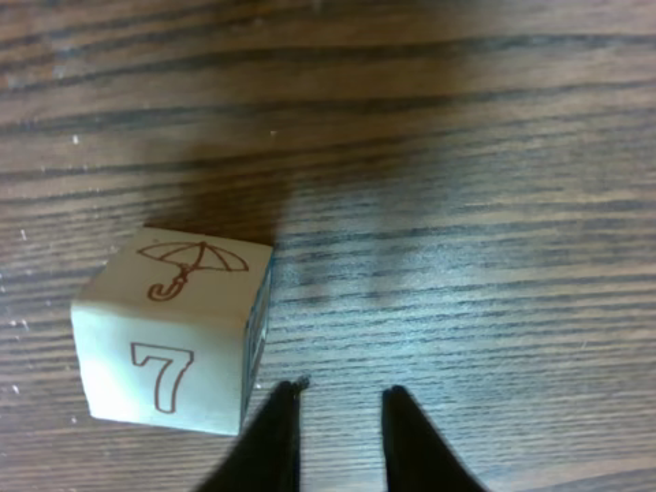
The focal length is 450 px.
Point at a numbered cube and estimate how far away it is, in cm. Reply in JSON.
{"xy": [171, 308], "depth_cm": 7.9}
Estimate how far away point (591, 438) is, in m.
0.134
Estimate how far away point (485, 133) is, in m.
0.090
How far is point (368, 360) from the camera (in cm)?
12.0
